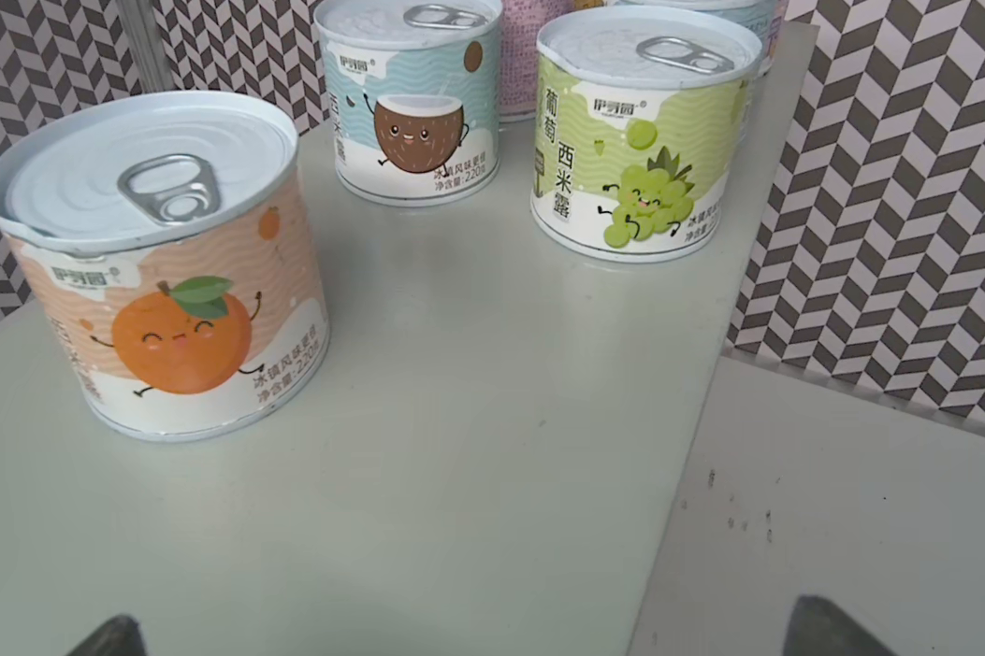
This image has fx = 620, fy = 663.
* **closer: the green grape can near (x=645, y=72) or the silver pull-tab lid near (x=184, y=201):** the silver pull-tab lid
* **the green grape can near (x=645, y=72)_width:** 2.6 inches
